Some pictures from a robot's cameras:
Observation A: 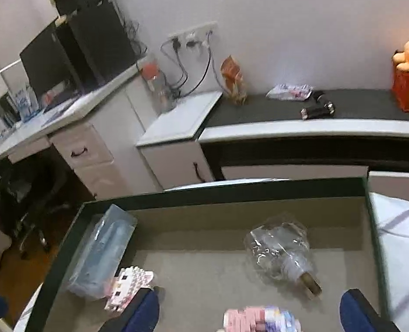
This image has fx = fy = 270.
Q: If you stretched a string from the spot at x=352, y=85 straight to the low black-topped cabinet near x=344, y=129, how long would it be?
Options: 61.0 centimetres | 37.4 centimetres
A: 37.4 centimetres
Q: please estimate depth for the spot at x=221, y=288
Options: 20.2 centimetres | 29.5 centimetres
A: 20.2 centimetres
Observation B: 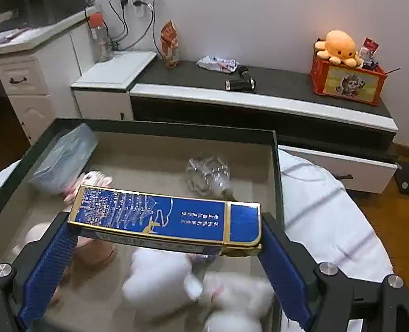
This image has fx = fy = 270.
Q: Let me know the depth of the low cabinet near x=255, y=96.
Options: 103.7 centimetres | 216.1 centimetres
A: 103.7 centimetres
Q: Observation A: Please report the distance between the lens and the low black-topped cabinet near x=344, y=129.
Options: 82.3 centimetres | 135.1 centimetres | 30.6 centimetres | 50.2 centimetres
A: 82.3 centimetres
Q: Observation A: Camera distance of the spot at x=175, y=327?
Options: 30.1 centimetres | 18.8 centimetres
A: 18.8 centimetres
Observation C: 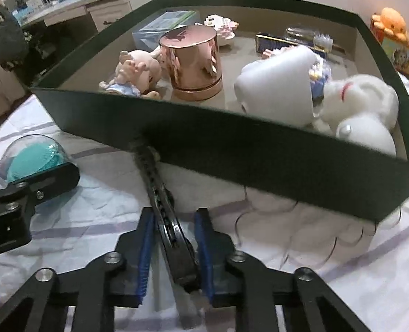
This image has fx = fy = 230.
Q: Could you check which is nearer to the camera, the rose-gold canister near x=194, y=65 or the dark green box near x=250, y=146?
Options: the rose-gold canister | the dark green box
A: the dark green box
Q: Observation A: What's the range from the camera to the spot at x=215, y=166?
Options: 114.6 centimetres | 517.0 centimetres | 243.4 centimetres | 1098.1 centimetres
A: 114.6 centimetres
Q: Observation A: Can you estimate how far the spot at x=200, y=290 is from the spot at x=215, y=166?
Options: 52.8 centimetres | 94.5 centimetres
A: 94.5 centimetres
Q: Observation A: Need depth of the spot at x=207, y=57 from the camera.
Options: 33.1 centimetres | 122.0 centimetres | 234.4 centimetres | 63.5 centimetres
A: 122.0 centimetres
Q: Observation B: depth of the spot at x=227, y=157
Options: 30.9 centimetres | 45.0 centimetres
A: 30.9 centimetres
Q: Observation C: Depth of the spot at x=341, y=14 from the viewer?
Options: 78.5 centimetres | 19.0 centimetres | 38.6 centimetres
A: 19.0 centimetres
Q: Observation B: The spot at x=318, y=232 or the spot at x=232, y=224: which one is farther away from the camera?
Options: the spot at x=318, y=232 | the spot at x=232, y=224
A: the spot at x=318, y=232
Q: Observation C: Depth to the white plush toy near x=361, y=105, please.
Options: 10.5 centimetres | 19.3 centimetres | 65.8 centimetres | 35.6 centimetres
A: 10.5 centimetres
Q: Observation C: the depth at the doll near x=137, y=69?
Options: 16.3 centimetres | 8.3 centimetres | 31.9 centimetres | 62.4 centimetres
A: 16.3 centimetres
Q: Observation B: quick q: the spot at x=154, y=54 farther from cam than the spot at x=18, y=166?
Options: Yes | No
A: Yes
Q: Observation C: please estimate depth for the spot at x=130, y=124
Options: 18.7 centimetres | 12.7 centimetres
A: 12.7 centimetres
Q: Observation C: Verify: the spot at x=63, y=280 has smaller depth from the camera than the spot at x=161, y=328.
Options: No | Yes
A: Yes
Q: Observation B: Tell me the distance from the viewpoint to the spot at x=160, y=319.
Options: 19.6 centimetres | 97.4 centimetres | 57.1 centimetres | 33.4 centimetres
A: 19.6 centimetres
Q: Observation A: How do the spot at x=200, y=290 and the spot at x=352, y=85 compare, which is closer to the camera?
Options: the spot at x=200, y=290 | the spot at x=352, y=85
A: the spot at x=200, y=290
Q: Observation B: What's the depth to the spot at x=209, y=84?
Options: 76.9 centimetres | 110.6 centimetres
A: 110.6 centimetres
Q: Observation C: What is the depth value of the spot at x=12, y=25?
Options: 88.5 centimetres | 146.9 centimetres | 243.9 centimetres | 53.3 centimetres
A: 88.5 centimetres
